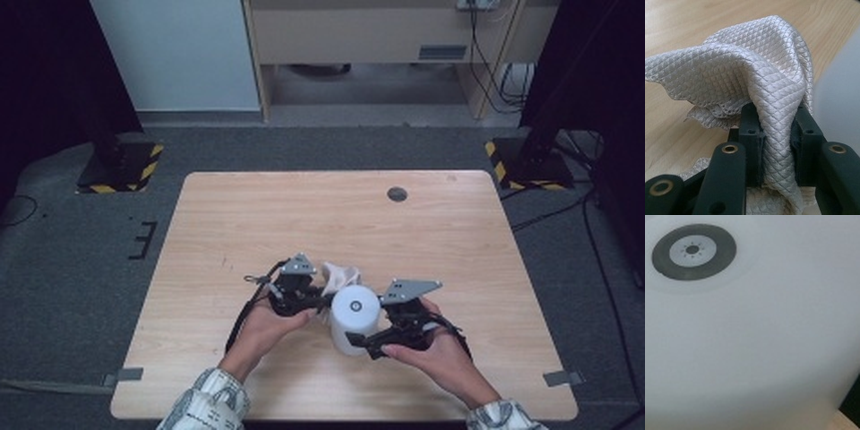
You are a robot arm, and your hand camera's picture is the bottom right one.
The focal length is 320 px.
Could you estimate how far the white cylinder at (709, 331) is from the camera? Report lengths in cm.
5.1 centimeters.
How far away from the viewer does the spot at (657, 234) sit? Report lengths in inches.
2.5 inches.
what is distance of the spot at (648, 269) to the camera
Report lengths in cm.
5.8 centimeters.
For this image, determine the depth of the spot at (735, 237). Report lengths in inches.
2.5 inches.
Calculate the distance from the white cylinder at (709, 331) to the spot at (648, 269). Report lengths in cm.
1.9 centimeters.
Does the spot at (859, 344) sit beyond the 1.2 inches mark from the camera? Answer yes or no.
Yes.
